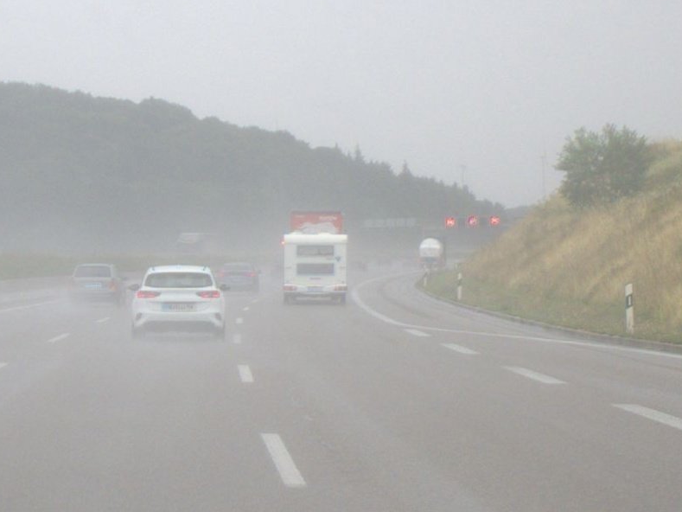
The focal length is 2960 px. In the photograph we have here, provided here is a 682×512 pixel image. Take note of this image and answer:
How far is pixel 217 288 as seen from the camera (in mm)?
54758

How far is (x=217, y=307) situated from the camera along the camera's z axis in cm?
5470

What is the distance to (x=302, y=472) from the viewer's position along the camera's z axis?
70.9 feet

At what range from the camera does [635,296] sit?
2286 inches

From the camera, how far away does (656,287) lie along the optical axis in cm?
5798

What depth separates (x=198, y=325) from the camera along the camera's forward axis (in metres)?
54.7

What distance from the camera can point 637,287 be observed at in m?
58.1
